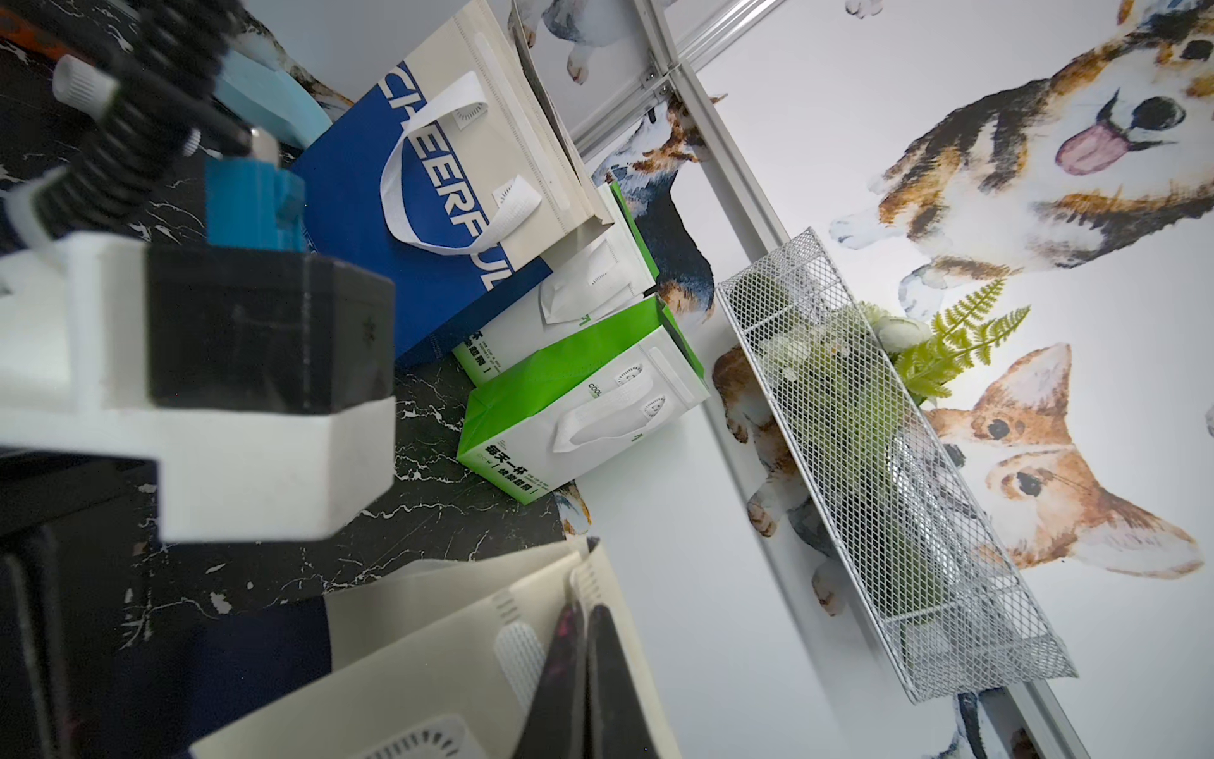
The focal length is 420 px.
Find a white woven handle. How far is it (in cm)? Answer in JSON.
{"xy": [465, 93], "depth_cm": 33.8}
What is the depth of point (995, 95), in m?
0.48
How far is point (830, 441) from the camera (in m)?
0.39
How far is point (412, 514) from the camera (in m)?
0.40
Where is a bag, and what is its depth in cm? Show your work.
Location: (604, 386)
Edge pixels: (542, 349), (606, 459)
Apparent size = √((606 - 542)² + (459 - 349)²) = 127 px
Physical size ≈ 13.6 cm
Distance = focal length × physical size / apparent size = 420 × 13.6 / 127 = 45.0 cm
